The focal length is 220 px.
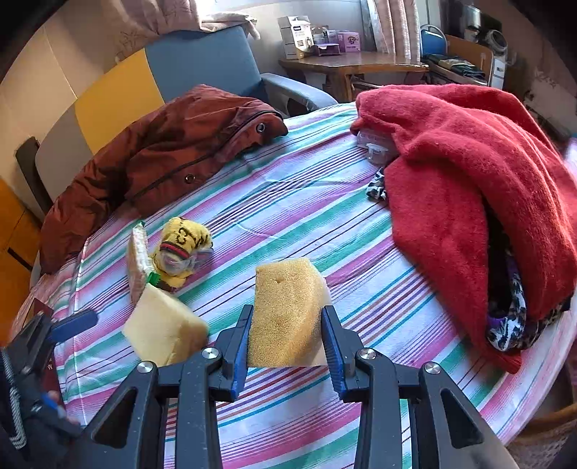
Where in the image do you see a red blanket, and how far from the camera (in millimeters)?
[469, 173], 116 millimeters

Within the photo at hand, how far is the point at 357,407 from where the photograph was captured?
0.396 feet

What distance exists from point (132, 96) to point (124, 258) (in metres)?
0.73

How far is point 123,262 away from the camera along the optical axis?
0.25m

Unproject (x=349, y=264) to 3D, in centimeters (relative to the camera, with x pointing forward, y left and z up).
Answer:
(18.7, -5.3, -1.0)

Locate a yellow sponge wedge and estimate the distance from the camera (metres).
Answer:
[287,307], 0.099 metres

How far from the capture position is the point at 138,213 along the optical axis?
0.30 m

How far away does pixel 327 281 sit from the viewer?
18.3cm

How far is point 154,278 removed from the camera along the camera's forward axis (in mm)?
183

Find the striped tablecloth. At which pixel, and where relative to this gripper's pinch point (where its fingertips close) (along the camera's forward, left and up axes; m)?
(289, 202), offset (0.112, -0.001, 0.092)

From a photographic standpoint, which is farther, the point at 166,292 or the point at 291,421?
the point at 166,292

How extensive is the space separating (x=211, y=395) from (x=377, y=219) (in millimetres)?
202

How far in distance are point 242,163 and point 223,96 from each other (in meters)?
0.14

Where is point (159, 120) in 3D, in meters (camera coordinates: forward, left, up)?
(0.264, 0.205, 0.212)

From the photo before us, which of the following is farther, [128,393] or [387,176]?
[387,176]

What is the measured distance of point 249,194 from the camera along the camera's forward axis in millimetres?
261

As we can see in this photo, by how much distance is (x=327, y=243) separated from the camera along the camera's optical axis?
20.4 centimetres

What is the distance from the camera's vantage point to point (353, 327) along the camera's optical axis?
0.16m

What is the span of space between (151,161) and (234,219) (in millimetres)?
185

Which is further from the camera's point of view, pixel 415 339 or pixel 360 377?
pixel 415 339
